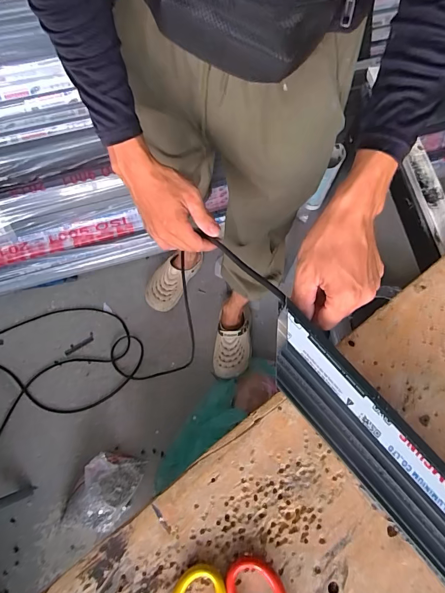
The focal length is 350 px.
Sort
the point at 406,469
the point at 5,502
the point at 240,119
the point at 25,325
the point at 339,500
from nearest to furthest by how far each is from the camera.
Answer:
the point at 406,469 < the point at 339,500 < the point at 240,119 < the point at 5,502 < the point at 25,325

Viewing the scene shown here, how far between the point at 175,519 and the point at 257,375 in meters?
0.779

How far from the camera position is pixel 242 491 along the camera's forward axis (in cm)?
34.0

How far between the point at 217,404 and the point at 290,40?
36.31 inches

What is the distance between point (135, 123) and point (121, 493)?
3.163 ft

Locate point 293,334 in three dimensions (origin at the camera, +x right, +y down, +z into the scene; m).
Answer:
(0.067, 0.036, 0.334)

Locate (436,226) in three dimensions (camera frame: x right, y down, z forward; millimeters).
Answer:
(287, -94, 473)

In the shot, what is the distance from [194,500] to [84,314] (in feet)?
3.245

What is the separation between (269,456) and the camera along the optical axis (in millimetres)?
350

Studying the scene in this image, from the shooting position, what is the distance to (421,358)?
0.386 m

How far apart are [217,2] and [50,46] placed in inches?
33.29

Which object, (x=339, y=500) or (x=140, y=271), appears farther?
(x=140, y=271)

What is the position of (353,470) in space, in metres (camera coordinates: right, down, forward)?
(0.128, 0.170, 0.345)

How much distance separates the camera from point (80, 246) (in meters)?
1.083

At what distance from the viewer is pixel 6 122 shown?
96.6 cm

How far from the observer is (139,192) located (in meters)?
0.455

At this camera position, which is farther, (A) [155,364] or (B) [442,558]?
(A) [155,364]

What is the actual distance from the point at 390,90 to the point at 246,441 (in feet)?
1.178

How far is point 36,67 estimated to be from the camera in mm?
959

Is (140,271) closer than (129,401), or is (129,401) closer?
(129,401)

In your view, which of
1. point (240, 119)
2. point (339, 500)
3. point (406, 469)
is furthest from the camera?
point (240, 119)

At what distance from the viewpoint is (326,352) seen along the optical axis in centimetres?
32.9

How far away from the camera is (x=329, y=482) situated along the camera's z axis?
342mm
